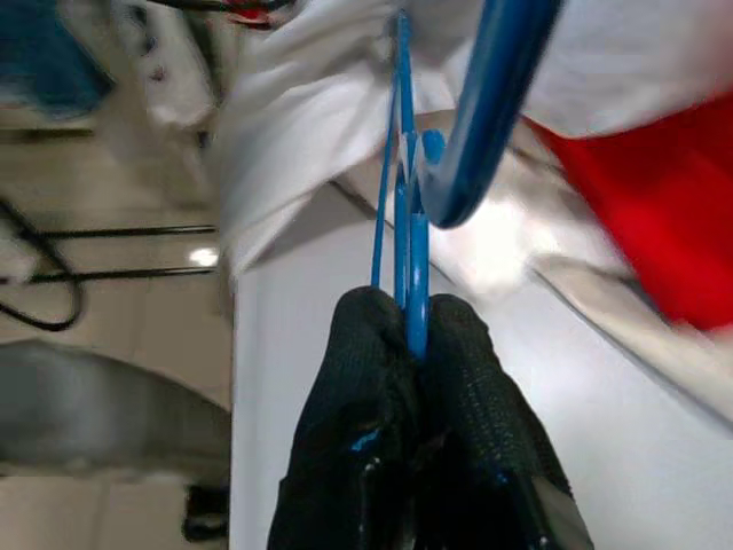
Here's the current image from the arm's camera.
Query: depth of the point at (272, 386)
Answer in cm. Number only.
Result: 24.3
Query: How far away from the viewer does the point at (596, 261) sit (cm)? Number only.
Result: 28.6
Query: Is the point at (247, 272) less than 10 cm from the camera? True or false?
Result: false
